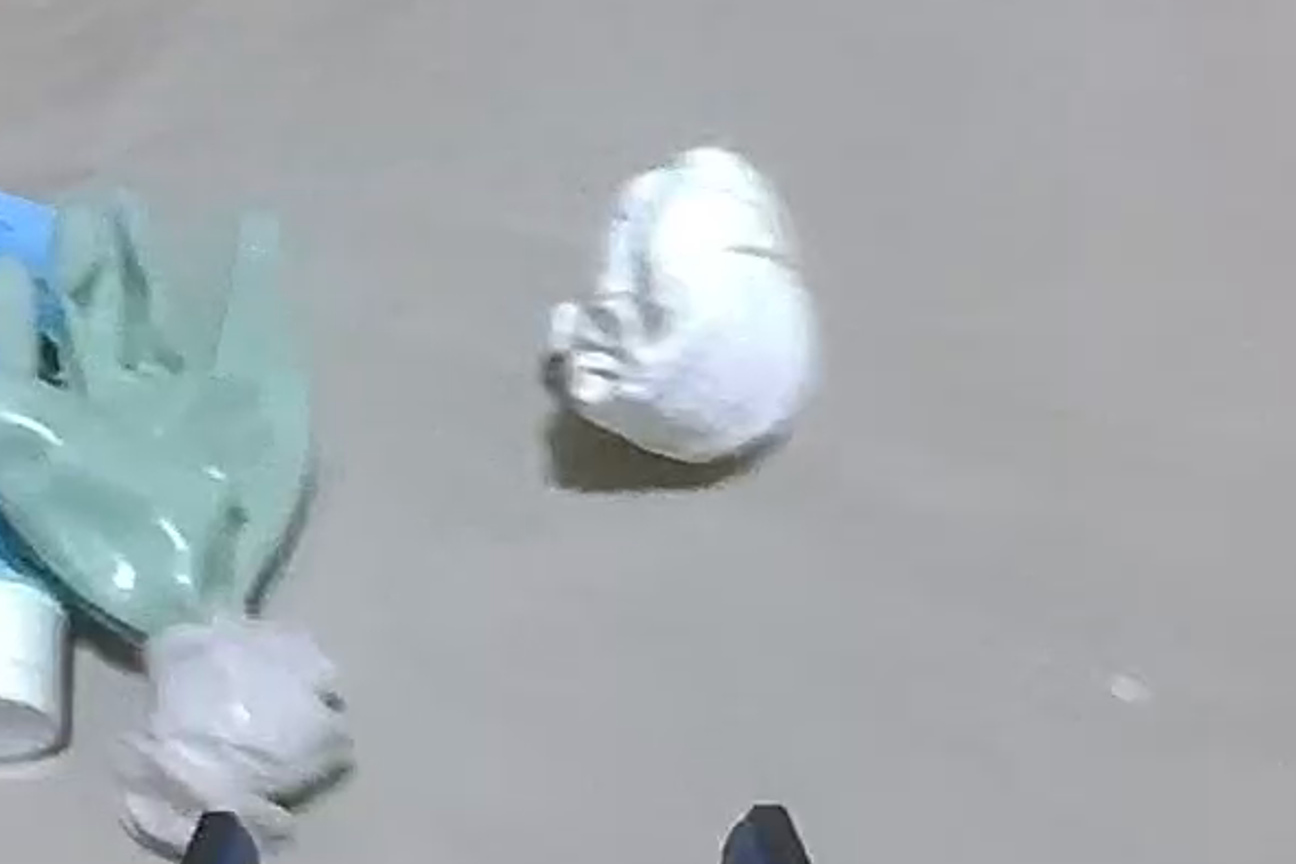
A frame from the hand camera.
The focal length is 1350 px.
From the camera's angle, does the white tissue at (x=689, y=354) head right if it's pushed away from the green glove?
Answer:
yes
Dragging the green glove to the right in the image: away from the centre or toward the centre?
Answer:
toward the centre
